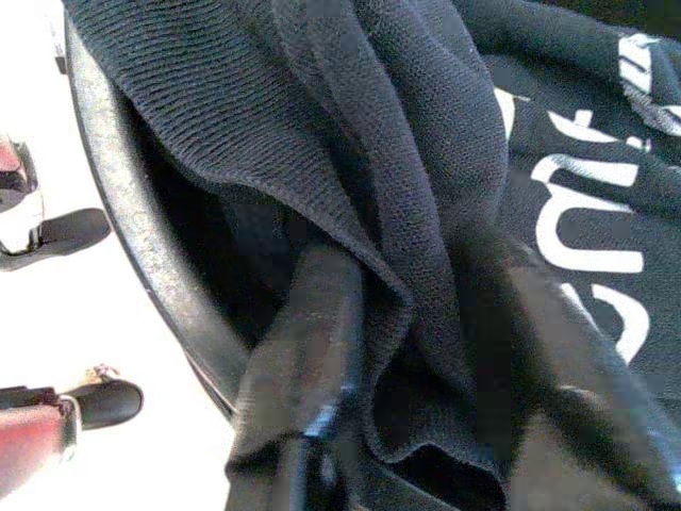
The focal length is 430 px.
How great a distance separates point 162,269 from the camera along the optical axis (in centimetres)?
9.2

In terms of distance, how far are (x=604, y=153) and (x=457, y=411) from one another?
0.283ft

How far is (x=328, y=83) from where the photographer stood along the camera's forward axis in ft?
0.270

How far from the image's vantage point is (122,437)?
2.089 feet

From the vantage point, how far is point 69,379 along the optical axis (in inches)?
24.95

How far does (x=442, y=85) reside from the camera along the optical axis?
0.315 feet

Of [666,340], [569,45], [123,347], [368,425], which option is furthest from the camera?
[123,347]

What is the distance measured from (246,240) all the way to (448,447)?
63 millimetres

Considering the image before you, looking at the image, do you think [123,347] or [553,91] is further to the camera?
[123,347]

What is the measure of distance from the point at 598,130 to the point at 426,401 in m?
0.099

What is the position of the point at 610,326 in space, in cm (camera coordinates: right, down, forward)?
(6.4, 1.8, 10.2)

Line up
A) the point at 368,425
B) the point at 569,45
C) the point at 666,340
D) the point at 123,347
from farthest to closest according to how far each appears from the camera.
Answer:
the point at 123,347 → the point at 569,45 → the point at 666,340 → the point at 368,425

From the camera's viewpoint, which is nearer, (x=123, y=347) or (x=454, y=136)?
(x=454, y=136)

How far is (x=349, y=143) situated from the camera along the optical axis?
0.090 metres

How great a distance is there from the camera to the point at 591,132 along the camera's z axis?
0.407 ft

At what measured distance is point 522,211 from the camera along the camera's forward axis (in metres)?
0.116

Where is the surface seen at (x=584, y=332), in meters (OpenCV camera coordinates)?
(0.035, 0.011, 0.061)

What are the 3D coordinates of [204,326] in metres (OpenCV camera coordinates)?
(-0.030, 0.016, 0.092)

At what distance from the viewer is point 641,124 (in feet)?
0.436

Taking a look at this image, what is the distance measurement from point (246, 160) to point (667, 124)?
0.402 feet

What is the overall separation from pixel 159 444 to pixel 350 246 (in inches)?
27.48

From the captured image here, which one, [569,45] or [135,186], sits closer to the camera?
[135,186]

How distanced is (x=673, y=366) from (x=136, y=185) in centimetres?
13.0
